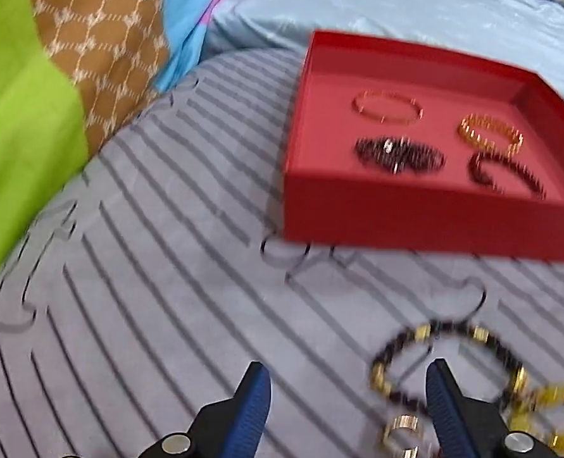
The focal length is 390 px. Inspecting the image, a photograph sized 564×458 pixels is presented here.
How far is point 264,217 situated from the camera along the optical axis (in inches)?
8.81

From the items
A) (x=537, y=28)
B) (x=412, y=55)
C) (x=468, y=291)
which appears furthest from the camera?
(x=537, y=28)

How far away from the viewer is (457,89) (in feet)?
1.17

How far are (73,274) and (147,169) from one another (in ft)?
0.30

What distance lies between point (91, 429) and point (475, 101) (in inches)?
16.38

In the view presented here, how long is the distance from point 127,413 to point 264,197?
0.473 feet

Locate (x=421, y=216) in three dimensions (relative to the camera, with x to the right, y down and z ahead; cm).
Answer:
(6.8, -0.7, 18.4)

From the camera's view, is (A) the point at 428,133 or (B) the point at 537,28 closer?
(A) the point at 428,133

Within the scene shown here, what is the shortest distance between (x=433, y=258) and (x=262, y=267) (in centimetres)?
9.3

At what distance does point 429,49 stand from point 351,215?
0.824ft

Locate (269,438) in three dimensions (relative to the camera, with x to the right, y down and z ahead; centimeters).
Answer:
(-0.7, 8.2, 13.8)

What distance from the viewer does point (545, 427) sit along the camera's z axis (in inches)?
5.16

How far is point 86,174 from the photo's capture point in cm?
25.4

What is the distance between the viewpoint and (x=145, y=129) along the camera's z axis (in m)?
0.29

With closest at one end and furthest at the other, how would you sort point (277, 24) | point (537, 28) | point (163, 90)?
point (163, 90) < point (277, 24) < point (537, 28)

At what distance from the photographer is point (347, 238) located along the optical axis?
20.1 cm

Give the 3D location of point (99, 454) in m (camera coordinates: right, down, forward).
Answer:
(-0.080, 0.089, 0.129)

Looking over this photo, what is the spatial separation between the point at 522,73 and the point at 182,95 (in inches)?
13.46

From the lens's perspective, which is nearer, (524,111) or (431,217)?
(431,217)

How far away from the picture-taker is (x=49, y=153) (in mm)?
233

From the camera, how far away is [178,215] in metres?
0.22

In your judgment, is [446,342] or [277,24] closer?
[446,342]

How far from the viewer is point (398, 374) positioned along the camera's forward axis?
0.514 ft
